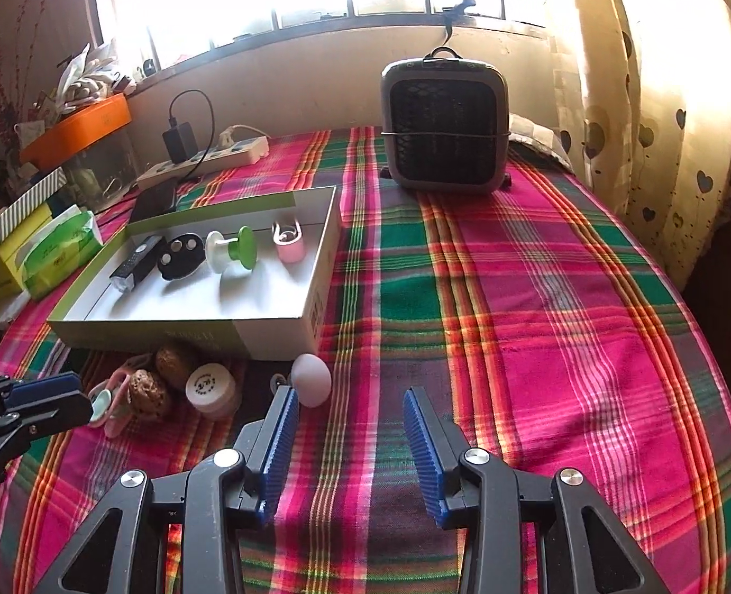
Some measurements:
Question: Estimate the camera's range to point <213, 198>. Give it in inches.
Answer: 14.4 inches.

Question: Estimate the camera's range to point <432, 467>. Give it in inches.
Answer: 2.9 inches.

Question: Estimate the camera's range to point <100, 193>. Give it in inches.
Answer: 18.8 inches.

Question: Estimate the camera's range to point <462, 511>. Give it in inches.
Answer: 2.4 inches.

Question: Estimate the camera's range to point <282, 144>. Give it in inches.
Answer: 20.1 inches.

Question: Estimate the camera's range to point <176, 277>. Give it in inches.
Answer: 9.4 inches.

